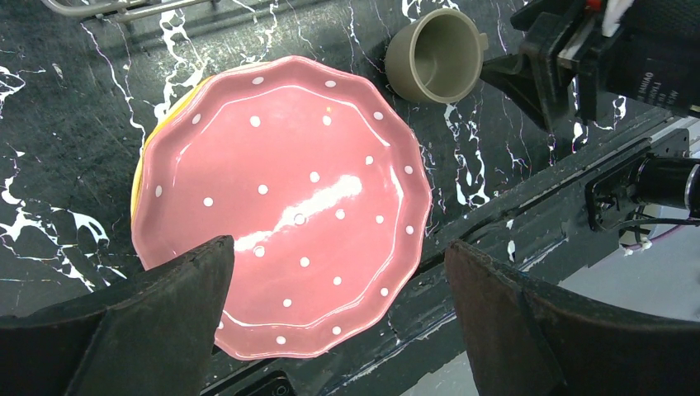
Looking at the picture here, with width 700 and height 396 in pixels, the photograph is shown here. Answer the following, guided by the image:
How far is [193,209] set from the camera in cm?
21.5

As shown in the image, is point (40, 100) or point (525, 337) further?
point (40, 100)

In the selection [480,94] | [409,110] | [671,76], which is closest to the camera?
[671,76]

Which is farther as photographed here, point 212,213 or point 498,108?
point 498,108

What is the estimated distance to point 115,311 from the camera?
0.073 meters

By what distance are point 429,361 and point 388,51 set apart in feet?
1.044

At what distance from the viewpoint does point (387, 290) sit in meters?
0.269

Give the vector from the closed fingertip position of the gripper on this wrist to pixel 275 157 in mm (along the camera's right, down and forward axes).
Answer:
(-42, -46, 83)

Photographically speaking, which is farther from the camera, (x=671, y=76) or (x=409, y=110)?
(x=409, y=110)

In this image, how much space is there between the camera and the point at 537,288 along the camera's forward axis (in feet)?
0.290

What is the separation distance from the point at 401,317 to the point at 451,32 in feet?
0.875

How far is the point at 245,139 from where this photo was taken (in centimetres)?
22.2

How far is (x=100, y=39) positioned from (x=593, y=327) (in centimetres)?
28.3

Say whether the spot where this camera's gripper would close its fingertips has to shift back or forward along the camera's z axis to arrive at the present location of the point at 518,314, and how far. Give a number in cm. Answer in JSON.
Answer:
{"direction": "back", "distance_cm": 6.3}

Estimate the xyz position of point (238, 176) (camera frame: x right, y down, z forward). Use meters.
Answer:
(-0.066, -0.016, 0.223)

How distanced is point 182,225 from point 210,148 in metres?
0.049

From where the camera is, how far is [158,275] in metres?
0.097

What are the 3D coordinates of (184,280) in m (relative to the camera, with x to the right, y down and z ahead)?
(-0.046, 0.023, 0.103)

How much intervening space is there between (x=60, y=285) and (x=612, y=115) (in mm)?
578

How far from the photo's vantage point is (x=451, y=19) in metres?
0.263

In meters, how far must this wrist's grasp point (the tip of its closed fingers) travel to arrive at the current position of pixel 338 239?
0.111

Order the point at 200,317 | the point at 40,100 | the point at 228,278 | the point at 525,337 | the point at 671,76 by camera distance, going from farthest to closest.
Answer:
1. the point at 40,100
2. the point at 671,76
3. the point at 228,278
4. the point at 200,317
5. the point at 525,337

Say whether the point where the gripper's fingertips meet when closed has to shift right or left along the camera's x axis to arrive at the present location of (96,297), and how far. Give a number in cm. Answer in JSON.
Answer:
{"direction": "left", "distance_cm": 5.6}

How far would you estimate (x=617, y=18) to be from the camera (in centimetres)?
16.8

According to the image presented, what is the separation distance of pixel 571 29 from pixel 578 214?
338 millimetres

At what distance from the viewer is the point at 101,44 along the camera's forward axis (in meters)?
0.223

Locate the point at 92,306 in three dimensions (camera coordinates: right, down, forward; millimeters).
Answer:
(-54, 22, 75)
